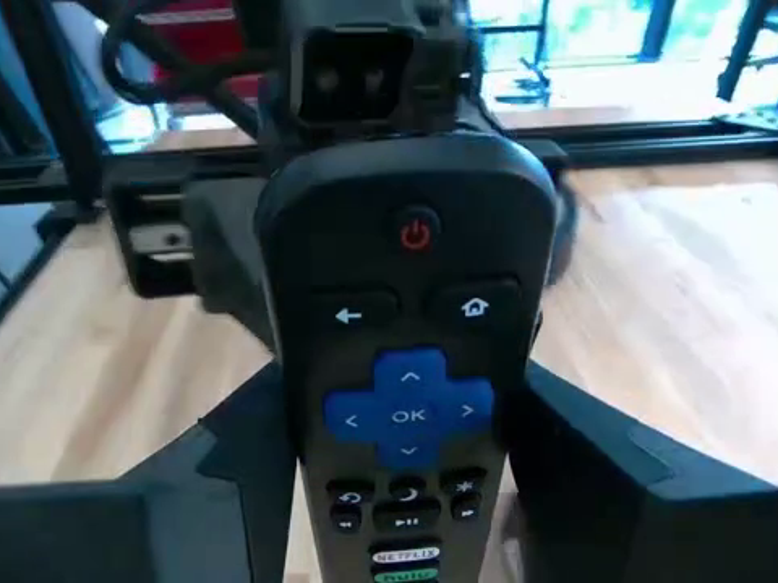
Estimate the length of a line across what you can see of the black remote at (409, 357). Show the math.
Real size ≈ 3.9 cm
Endpoints: (279, 357), (527, 357)
Size in the image = 527 - 279 = 248 px
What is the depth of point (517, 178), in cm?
7.0
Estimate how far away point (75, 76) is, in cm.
48.0
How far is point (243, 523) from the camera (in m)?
0.066
